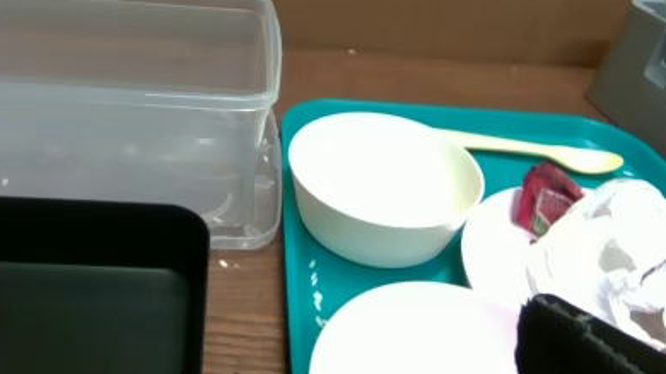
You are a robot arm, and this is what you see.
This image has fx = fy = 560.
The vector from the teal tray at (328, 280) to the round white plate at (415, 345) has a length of 7.4 cm.
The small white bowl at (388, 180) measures 11.4 cm across.
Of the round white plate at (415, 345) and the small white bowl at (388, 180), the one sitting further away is the small white bowl.
